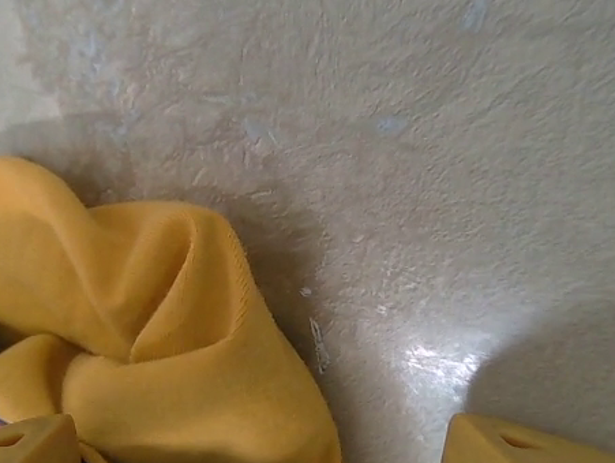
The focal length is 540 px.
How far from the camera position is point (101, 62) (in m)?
0.112

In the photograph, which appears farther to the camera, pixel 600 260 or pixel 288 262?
pixel 288 262

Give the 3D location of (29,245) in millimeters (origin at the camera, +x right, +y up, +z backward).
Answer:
(-66, -3, -121)

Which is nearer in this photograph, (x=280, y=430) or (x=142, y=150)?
(x=280, y=430)

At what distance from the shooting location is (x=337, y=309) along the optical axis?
0.102 metres

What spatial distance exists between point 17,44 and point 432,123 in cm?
10.3

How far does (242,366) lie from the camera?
8.9 centimetres

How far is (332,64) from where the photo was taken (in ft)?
0.286

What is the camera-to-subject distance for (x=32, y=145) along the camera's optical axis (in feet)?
0.442

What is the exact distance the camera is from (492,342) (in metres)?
0.089

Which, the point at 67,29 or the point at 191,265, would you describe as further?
the point at 67,29

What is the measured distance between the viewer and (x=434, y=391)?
98 millimetres

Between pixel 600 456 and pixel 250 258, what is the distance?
0.067 metres

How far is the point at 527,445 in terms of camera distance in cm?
8.0

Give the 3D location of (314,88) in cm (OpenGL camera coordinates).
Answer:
(0.1, 2.4, -9.0)

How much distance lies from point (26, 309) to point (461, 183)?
0.348 ft

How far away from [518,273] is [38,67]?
11.3 cm

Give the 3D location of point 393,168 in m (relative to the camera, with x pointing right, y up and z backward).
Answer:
(0.014, 0.010, -0.088)

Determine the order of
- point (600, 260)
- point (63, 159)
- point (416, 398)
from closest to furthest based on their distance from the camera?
point (600, 260) → point (416, 398) → point (63, 159)

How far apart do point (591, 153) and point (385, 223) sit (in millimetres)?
31

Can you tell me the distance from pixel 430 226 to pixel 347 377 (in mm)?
37

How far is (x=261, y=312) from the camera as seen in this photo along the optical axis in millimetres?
93

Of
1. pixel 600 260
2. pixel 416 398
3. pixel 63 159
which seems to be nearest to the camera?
pixel 600 260
